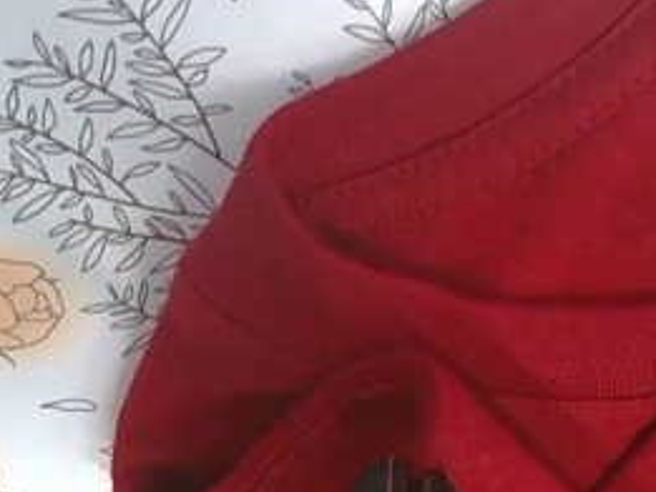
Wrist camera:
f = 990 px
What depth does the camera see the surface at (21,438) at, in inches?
~6.6 in
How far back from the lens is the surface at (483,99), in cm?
~14.8 cm
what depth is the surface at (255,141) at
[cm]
~14.7 cm
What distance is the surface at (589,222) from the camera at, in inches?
~6.3 in
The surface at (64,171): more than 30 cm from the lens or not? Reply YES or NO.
NO
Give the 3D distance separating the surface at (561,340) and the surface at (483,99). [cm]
~4.6 cm
